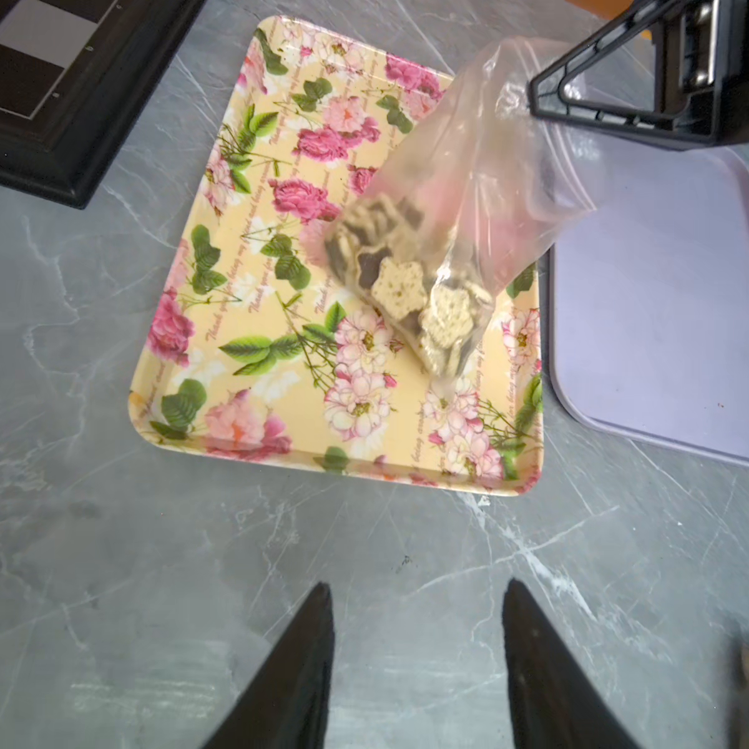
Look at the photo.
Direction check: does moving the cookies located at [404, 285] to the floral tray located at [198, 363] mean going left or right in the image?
Left
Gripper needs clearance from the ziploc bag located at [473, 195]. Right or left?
Left
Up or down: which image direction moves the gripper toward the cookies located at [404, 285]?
Up
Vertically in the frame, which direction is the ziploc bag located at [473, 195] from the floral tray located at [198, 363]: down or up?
Up
